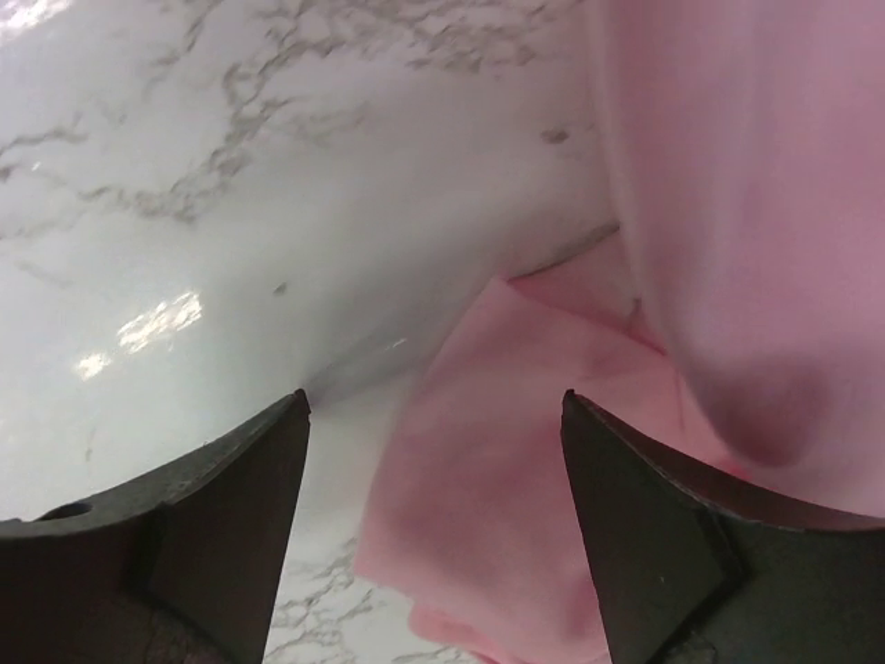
Measured sideways from the fingers, the position of the pink cloth at (x=741, y=107) is 3 inches right.
Moving straight along its axis, the tool tip reaches the level of the pink cloth at (x=741, y=107) after 2 inches.
